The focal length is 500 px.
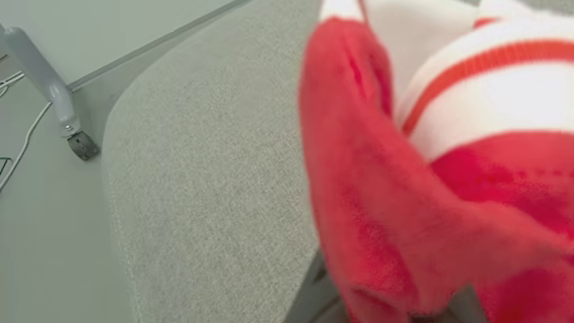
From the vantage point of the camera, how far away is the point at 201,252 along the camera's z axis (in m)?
0.294

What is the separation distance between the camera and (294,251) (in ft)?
0.835

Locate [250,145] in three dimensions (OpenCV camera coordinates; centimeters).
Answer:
(-2.2, -1.0, 33.3)

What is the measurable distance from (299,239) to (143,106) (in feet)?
0.864

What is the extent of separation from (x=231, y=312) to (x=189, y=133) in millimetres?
169

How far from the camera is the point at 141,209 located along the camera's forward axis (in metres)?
0.356

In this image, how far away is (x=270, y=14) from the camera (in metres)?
0.474

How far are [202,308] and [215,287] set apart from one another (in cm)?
1.2

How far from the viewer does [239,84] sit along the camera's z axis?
401 millimetres

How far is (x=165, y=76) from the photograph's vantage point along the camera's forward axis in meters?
0.487

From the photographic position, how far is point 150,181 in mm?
373

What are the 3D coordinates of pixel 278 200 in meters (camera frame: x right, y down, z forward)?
(-0.003, 0.022, 0.285)

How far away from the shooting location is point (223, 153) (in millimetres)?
345

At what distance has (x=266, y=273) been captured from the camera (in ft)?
0.842

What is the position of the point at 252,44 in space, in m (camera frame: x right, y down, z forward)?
(-0.028, -0.101, 0.443)
